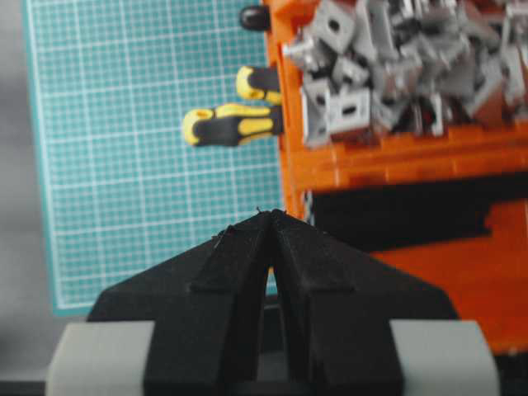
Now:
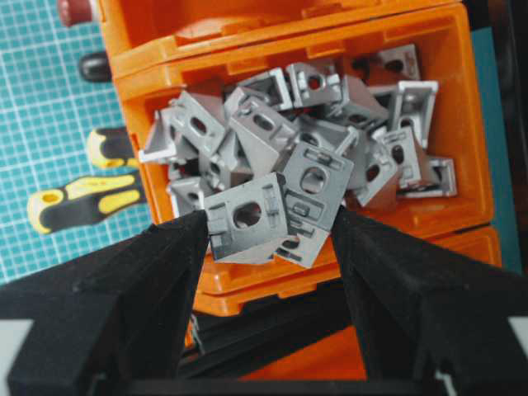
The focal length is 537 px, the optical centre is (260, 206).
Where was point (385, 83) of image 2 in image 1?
[499, 16]
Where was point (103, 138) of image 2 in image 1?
[250, 71]
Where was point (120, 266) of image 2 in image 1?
on the gripper
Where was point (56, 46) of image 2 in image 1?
[216, 33]
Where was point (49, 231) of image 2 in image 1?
[198, 142]
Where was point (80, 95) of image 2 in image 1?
[229, 75]
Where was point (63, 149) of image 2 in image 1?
hidden
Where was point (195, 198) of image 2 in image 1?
[322, 103]
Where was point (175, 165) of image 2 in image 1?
[309, 72]
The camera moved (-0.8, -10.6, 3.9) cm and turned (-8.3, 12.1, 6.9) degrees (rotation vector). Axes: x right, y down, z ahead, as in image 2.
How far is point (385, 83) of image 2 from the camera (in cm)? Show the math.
Match in image 1: (499, 16)
Lens distortion: small
Without the rotation = (499, 16) rotated by (8.3, -12.1, -6.9) degrees = (356, -82)
Disparity in y = -82 - 83 = -165 px
Pixels from centre = -82 - 206 = -288 px
Depth = (focal length * move down - pixels from centre * move ahead) / disparity = (537 * (-10.6) - (-288) * 3.9) / (-165) = (-5692.2 - (-1123.2)) / (-165) = -4569 / (-165) = 27.7 cm
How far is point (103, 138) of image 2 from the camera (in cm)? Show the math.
Match in image 1: (250, 71)
Lens distortion: small
Without the rotation = (250, 71) rotated by (8.3, -12.1, -6.9) degrees = (108, -12)
Disparity in y = -12 - 138 = -150 px
Pixels from centre = -12 - 206 = -218 px
Depth = (focal length * move down - pixels from centre * move ahead) / disparity = (537 * (-10.6) - (-218) * 3.9) / (-150) = (-5692.2 - (-850.2)) / (-150) = -4842 / (-150) = 32.3 cm
